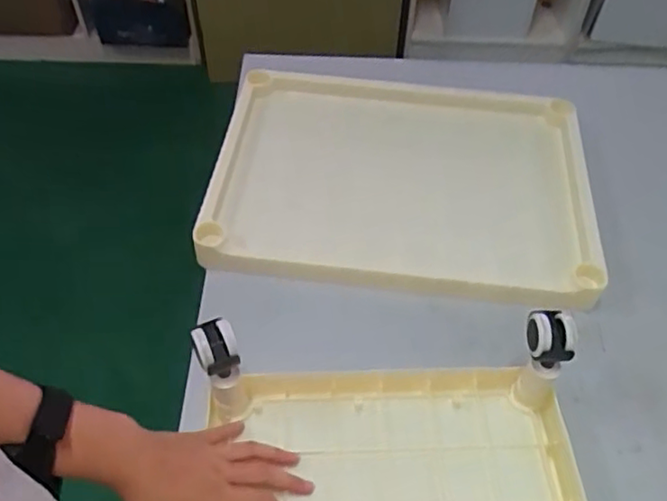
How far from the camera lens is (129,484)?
1.529ft

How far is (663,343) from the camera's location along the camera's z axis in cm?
69.8

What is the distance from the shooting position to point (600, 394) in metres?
0.658

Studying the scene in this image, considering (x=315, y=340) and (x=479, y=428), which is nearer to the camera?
(x=479, y=428)

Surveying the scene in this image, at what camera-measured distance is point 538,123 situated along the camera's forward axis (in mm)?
865

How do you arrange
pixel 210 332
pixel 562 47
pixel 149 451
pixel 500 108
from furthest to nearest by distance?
pixel 562 47
pixel 500 108
pixel 210 332
pixel 149 451

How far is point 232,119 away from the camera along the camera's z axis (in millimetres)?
853

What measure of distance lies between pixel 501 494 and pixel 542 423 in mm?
83

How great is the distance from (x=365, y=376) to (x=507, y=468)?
0.159 metres

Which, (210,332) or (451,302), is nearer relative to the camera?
(210,332)

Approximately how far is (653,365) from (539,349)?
0.700 feet

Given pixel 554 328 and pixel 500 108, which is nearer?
pixel 554 328

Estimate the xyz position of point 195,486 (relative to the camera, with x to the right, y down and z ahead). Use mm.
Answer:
(-112, 190, 496)

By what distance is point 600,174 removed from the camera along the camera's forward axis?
85.8 cm

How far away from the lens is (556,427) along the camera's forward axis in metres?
0.594

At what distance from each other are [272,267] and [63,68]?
2229mm

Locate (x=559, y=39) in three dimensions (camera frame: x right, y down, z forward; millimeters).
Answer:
(822, -770, 2237)

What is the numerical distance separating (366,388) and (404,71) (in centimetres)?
59.6

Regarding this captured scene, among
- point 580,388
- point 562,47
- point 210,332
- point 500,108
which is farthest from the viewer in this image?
point 562,47

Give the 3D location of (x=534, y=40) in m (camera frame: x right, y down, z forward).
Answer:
(0.751, -0.784, 2.299)

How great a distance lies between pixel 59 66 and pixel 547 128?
2282 mm

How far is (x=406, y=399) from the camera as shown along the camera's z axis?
2.036 feet

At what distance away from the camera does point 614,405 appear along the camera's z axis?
64.9 centimetres
